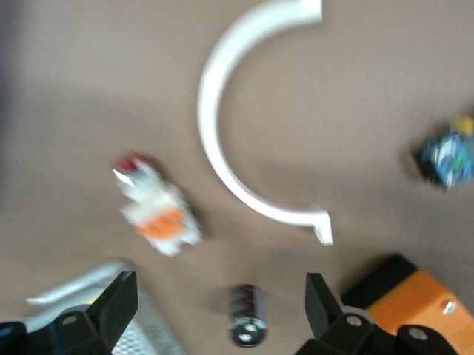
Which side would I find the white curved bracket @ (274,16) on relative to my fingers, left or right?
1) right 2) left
1
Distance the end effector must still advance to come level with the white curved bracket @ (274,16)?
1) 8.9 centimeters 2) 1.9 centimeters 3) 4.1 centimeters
3
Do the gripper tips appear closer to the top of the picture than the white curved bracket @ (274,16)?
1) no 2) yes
1
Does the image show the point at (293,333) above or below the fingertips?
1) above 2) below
2
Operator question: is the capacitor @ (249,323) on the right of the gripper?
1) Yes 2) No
1
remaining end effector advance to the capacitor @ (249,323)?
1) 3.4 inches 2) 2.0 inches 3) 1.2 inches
2
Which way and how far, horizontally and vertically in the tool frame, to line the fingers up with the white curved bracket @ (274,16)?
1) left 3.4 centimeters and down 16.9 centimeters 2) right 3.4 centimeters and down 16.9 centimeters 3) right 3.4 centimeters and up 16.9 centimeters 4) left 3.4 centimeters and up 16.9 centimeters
3
